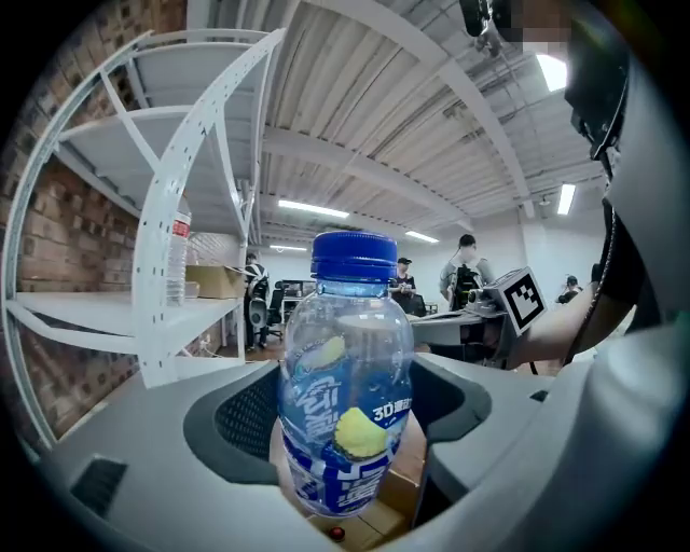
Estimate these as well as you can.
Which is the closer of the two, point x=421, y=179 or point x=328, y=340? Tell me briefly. The closer one is point x=328, y=340.
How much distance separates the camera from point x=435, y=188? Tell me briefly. Somewhere near 2.67 m.
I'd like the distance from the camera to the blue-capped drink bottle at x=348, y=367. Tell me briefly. The camera is 0.07 m from the blue-capped drink bottle at x=348, y=367.
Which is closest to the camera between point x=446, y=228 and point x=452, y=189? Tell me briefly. It looks like point x=452, y=189 is nearer.
